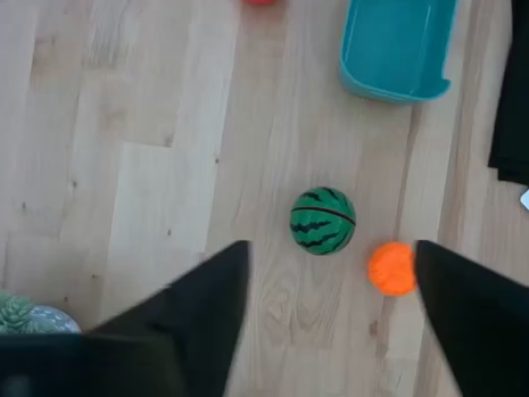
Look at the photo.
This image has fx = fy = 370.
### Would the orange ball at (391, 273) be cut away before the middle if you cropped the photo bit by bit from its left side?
No.

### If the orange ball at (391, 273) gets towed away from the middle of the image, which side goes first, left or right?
Right.

